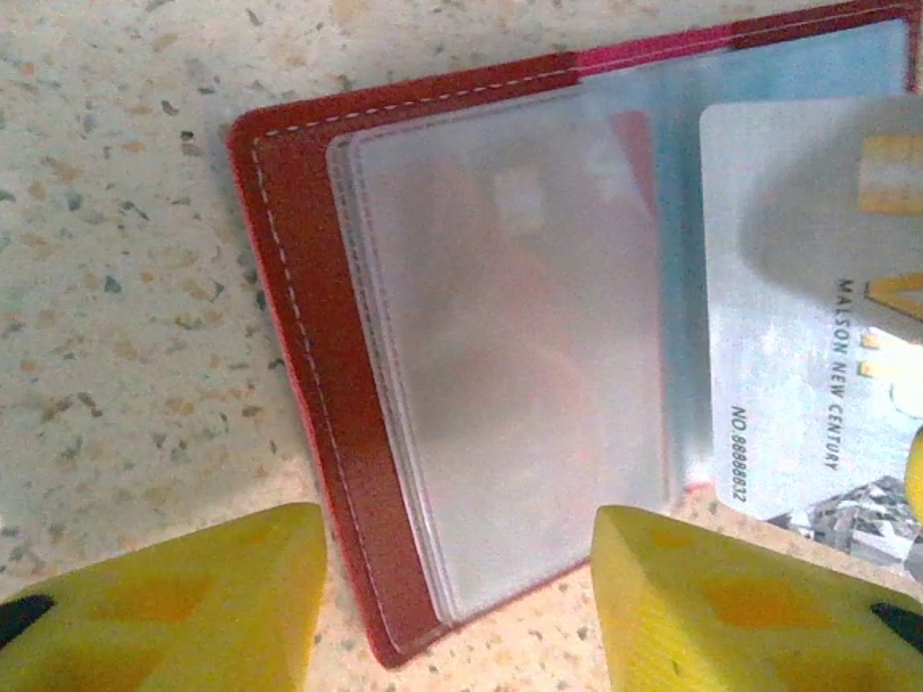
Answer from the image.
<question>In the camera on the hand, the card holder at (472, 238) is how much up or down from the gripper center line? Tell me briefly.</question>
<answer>Around 37 mm up, I think.</answer>
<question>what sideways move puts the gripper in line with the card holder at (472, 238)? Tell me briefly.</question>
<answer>2 mm to the right or so.</answer>
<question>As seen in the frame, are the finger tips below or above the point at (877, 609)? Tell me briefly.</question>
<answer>The finger tips appear above the point at (877, 609) in the frame.</answer>
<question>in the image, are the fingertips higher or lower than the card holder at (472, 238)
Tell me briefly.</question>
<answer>In the image, the fingertips appear lower than the card holder at (472, 238).</answer>
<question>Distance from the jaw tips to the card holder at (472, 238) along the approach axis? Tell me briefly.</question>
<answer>Still 29 mm.</answer>
